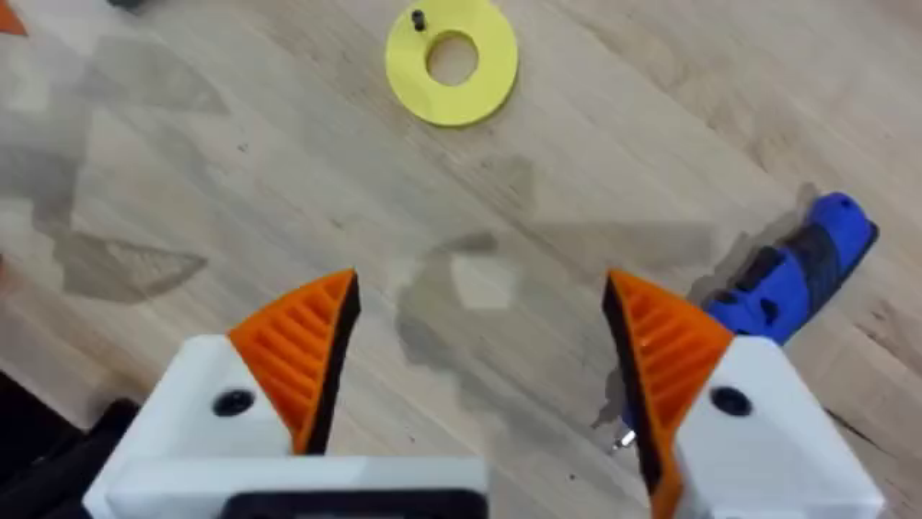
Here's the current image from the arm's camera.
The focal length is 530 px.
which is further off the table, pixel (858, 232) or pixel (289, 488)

Pixel (289, 488) is higher.

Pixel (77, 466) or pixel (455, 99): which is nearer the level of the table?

Pixel (455, 99) is lower.

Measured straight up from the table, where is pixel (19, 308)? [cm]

It's 0.0 cm up.

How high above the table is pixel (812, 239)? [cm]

It's 3.2 cm up.

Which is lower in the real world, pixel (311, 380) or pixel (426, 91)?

It's pixel (426, 91).

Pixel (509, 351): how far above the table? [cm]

It's 0.0 cm up.

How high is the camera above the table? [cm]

It's 37.5 cm up.

